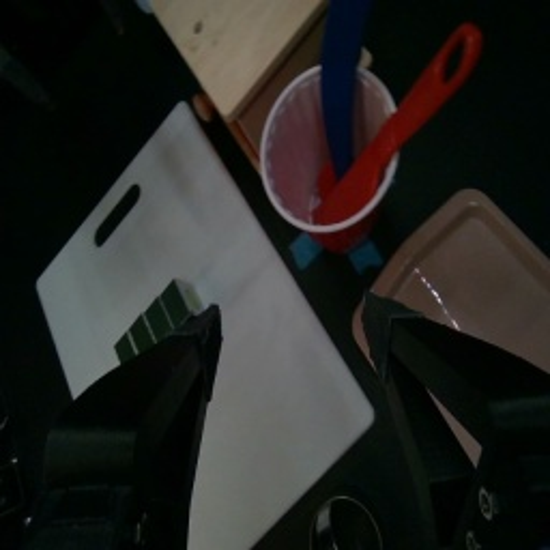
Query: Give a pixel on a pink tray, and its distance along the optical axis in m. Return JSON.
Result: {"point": [462, 280], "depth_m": 0.30}
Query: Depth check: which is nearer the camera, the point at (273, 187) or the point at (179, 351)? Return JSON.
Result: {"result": "point at (179, 351)"}
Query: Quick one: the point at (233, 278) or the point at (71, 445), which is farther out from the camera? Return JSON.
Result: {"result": "point at (233, 278)"}
